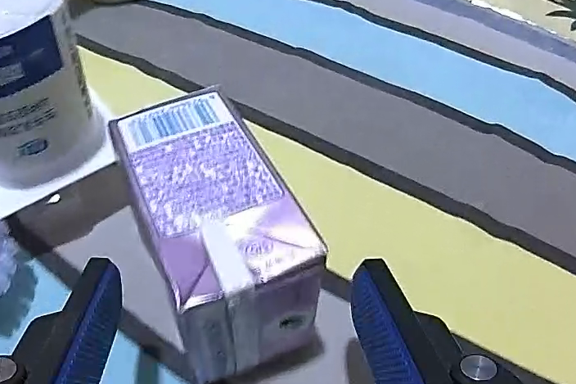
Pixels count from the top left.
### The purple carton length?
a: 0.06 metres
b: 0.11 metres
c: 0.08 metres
c

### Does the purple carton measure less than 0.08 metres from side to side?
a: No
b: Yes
b

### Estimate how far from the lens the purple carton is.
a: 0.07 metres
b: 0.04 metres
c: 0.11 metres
c

